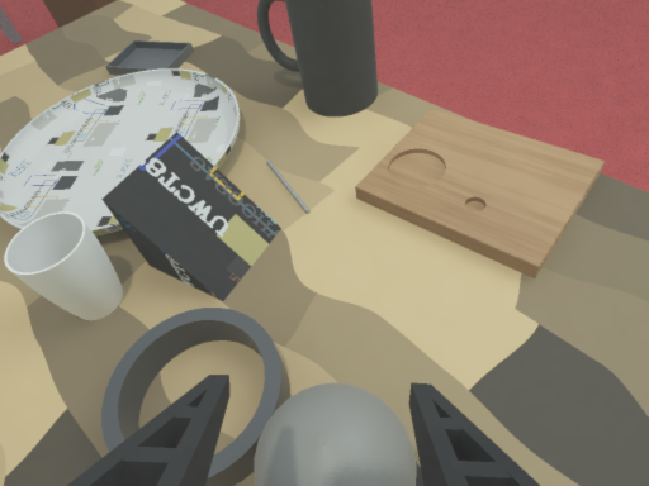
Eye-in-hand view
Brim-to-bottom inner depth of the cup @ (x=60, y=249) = 2.3 inches
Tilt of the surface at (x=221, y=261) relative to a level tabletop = 44°
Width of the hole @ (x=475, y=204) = 0.5 inches
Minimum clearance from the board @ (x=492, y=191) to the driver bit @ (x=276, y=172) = 1.3 inches
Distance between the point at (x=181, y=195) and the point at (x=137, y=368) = 4.3 inches
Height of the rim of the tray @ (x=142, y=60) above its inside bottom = 0.3 inches
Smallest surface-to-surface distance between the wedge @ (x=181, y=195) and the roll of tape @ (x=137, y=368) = 0.7 inches
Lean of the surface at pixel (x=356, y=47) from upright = 0°
